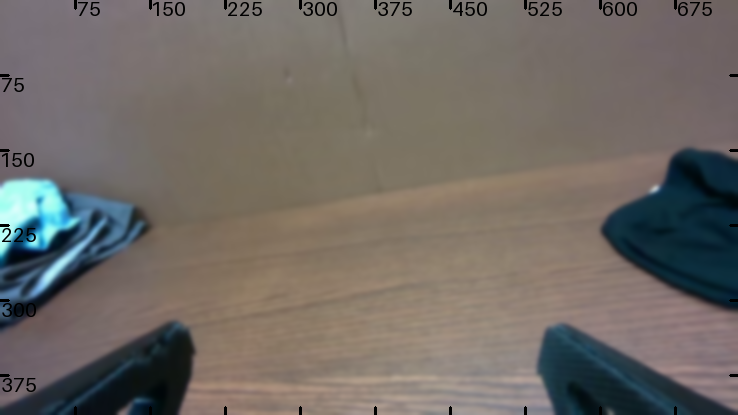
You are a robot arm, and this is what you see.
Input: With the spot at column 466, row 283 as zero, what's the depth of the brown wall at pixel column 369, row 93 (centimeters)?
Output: 18.1 cm.
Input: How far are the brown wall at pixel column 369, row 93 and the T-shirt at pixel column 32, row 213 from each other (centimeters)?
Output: 56.6 cm.
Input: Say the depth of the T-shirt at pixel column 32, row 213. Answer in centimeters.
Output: 58.9 cm.
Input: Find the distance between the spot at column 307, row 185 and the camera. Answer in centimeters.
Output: 65.6 cm.
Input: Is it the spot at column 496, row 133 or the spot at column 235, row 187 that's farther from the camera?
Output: The spot at column 235, row 187.
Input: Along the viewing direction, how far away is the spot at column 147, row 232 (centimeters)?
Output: 74.7 cm.
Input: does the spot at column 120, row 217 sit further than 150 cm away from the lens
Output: No.
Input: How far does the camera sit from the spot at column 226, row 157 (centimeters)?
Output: 65.0 cm.
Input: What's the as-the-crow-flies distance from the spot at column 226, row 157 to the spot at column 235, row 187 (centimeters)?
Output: 5.8 cm.
